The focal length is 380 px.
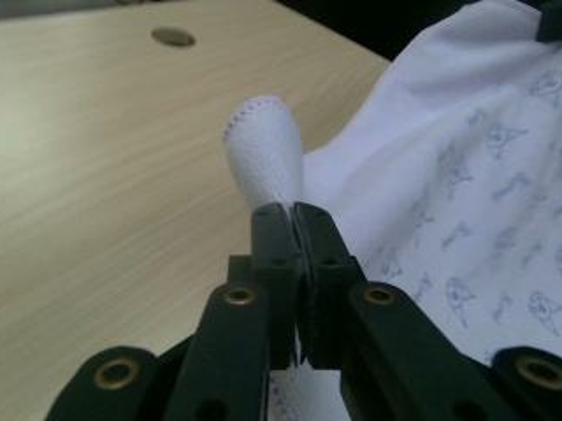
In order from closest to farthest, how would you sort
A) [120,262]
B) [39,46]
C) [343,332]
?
[343,332] < [120,262] < [39,46]

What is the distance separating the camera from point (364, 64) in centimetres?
52.5

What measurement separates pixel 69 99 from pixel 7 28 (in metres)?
0.126

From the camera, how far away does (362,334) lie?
0.066m

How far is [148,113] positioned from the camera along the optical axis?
31.3cm

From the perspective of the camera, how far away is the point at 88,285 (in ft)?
0.647

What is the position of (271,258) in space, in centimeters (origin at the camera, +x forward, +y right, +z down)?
(8.3, -0.2, 1.1)

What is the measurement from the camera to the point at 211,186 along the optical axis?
27.7 cm

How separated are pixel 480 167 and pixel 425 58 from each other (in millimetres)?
72

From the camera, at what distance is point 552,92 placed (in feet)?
0.844

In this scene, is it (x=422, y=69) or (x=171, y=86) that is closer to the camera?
(x=422, y=69)

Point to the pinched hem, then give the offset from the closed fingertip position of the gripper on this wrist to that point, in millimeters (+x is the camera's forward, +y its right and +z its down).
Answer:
(262, 153), offset (31, -8, -29)

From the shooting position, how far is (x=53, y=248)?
205mm

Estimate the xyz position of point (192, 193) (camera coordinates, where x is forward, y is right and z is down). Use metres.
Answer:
(0.265, -0.063, -0.012)

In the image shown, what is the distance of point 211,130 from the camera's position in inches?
12.71

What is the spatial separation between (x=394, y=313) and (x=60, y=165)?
249 millimetres

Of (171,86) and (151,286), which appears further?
(171,86)

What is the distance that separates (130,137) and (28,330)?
160 mm
